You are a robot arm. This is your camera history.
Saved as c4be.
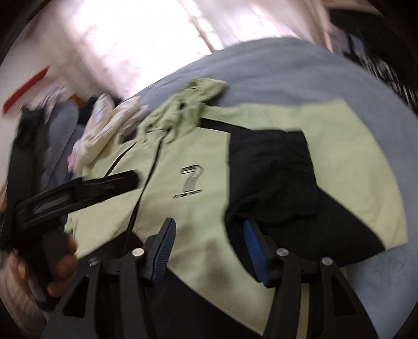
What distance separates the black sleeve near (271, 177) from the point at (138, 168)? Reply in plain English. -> A string stretched from the black sleeve near (271, 177) to the point at (138, 168) would measure 29.2 cm.
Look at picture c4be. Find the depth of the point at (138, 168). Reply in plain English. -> In camera coordinates, the point at (138, 168) has a depth of 33.0 cm.
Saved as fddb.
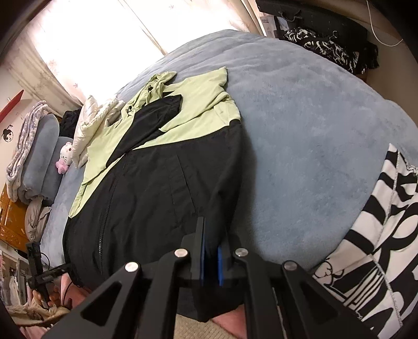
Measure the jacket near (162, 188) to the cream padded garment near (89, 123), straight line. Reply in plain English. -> A straight line from the jacket near (162, 188) to the cream padded garment near (89, 123) would be 54.9 cm long.
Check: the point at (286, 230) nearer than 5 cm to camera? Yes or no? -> no
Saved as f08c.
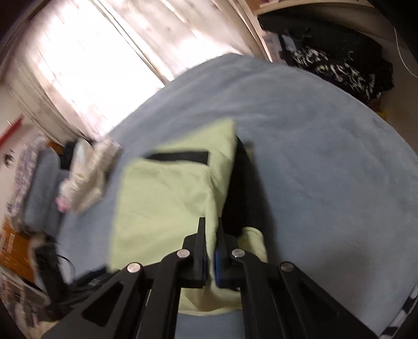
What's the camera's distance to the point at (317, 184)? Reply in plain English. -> The distance between the lens and the point at (317, 184) is 16.3 cm.
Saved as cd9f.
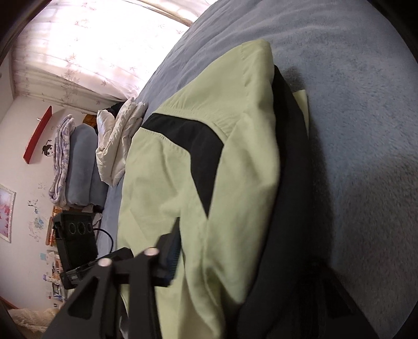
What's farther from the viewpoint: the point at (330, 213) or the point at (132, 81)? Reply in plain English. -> In this photo, of the point at (330, 213) and the point at (132, 81), the more distant one is the point at (132, 81).
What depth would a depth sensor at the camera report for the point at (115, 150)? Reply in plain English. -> The distance between the lens and the point at (115, 150) is 46.9 cm.
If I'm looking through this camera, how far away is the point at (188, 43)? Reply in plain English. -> Seen from the camera, the point at (188, 43) lies at a depth of 40.3 cm.
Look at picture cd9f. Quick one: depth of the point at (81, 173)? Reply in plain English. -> The point at (81, 173) has a depth from the camera of 82.8 cm.
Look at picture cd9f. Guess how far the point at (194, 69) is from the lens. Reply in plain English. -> The point at (194, 69) appears at a camera distance of 27.2 cm.
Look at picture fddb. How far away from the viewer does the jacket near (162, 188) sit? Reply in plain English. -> From where the picture was taken, the jacket near (162, 188) is about 21.6 cm away.
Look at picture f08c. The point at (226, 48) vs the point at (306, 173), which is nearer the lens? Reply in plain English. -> The point at (226, 48) and the point at (306, 173) differ in depth, and the closer of them is the point at (306, 173).
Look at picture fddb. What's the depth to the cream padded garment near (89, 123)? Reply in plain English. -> The range from the camera to the cream padded garment near (89, 123) is 47.8 cm.
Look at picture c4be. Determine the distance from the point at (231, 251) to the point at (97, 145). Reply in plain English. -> The segment joining the point at (231, 251) and the point at (97, 145) has a length of 44.7 cm.
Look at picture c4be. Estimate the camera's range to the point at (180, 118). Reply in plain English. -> The depth of the point at (180, 118) is 32.9 cm.
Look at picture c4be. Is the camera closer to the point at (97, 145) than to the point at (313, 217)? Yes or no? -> no
